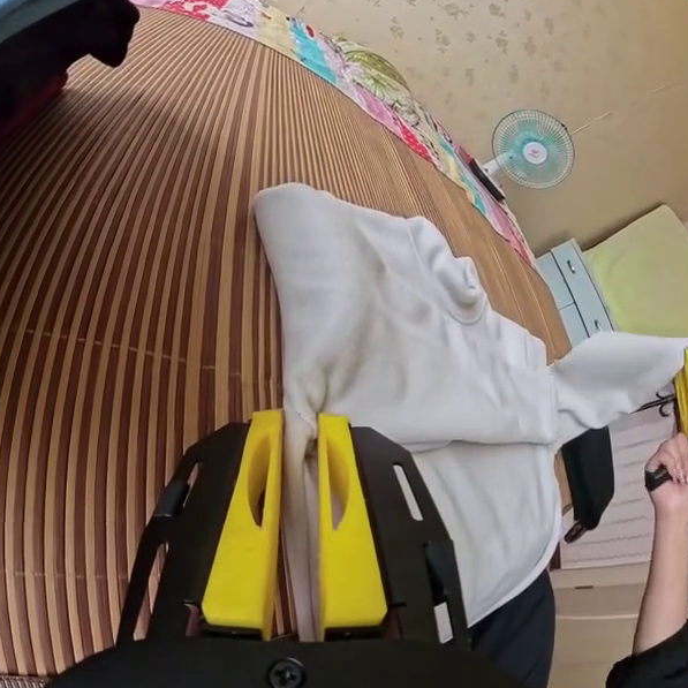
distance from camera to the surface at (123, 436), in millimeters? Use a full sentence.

Seen from the camera, the surface at (123, 436) lies at a depth of 115 millimeters.

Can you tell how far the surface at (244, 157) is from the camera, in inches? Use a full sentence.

The surface at (244, 157) is at a depth of 10.8 inches.

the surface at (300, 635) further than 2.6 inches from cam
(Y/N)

Y

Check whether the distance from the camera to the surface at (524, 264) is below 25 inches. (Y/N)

N

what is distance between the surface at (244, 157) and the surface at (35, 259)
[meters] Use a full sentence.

The surface at (35, 259) lies at a distance from the surface at (244, 157) of about 0.209 meters.

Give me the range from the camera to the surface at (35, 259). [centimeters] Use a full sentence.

The camera is separated from the surface at (35, 259) by 11.8 centimeters.

